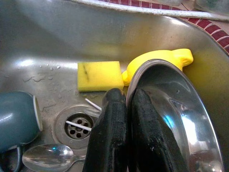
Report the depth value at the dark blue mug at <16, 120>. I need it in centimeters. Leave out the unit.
16.3
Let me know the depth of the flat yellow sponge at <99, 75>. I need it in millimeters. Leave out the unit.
283
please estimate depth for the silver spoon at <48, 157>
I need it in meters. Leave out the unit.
0.191
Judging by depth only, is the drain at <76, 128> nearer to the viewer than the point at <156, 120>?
Nope
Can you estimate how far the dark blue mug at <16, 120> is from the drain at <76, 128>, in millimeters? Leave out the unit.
97
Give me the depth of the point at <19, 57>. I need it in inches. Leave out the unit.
10.8
